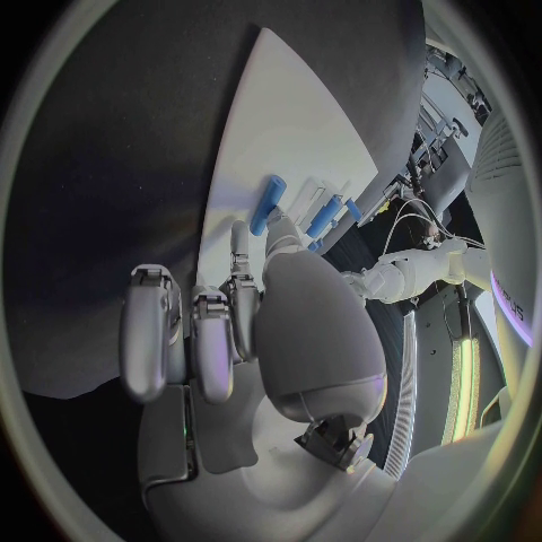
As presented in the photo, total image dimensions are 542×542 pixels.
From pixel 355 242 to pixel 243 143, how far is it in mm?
2652

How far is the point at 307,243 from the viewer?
1.083ft

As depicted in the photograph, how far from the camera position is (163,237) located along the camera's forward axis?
0.095 metres

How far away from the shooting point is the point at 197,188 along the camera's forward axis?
0.286ft

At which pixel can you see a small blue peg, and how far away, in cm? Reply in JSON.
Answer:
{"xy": [269, 206], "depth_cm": 12.8}

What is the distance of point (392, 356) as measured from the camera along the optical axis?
5.603ft

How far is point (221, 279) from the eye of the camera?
0.683 feet

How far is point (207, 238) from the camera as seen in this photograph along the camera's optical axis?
0.126 metres

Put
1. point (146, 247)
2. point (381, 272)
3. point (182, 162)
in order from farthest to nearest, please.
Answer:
point (381, 272) → point (146, 247) → point (182, 162)

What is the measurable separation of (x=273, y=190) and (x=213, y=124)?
0.212 feet

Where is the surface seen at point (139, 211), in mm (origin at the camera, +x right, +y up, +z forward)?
(-75, 28, 69)

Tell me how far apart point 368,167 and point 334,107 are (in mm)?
198

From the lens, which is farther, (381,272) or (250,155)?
(381,272)

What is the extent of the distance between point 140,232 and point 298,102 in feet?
0.403

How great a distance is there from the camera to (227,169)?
0.088m

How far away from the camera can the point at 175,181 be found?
0.241 ft

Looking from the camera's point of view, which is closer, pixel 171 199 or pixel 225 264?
pixel 171 199

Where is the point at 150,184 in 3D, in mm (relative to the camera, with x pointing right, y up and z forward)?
(-64, 38, 64)
